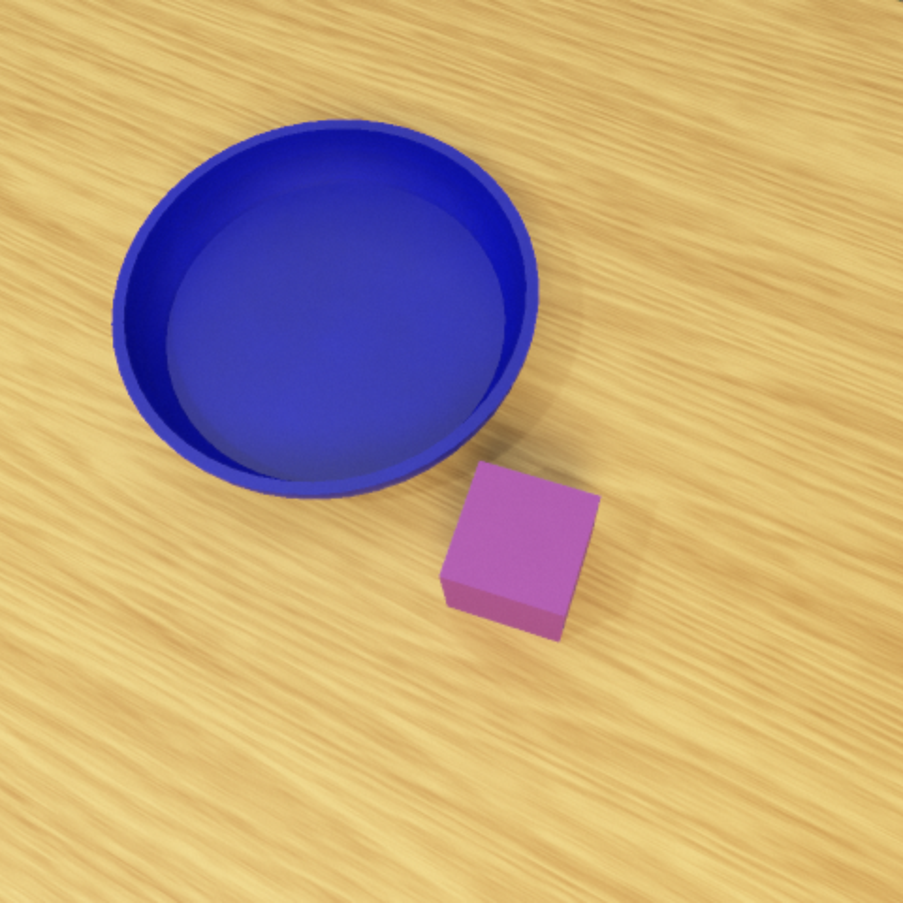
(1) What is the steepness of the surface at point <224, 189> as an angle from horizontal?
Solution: 72°
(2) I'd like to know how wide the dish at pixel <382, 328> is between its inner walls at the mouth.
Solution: 13.8cm
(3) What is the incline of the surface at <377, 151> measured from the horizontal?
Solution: 73°
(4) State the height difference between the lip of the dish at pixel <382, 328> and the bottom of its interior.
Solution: 2.2cm
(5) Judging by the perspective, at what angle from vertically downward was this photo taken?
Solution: 22°
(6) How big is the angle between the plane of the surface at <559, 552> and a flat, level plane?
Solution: 0°
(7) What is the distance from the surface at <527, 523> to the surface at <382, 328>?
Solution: 10.2cm
